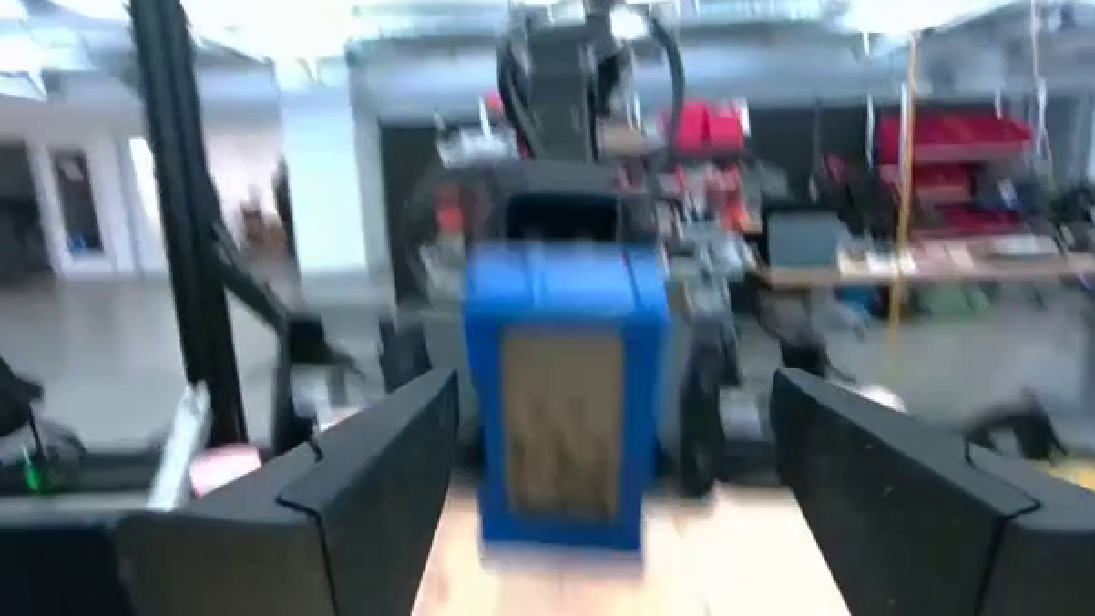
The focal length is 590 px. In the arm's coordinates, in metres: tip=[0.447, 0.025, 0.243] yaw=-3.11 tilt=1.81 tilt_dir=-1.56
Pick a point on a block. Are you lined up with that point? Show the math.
Block: at (563, 398)
Going straight down, the gripper lands at: (613, 411)
Error right in the picture ≈ -0.009 m
Error up in the picture ≈ -0.003 m
Picture right, in the arm's axes = (cos(yaw), sin(yaw)) = (cos(-3.11), sin(-3.11)) = (-1.000, -0.032)
Picture up, in the arm's axes = (-sin(yaw), cos(yaw)) = (0.032, -1.000)
Move = error right × picture right + error up × picture up = -0.009 × (-1.000, -0.032) + (-0.003) × (0.032, -1.000) = (0.009, 0.003) m
Goal = tip + move = (0.447, 0.025) + (0.009, 0.003) = (0.456, 0.028) m
Length of the move = √(0.009² + 0.003²) = 0.009 m
Lined up (within 0.02 m)? 0.009 < 0.02, so yes
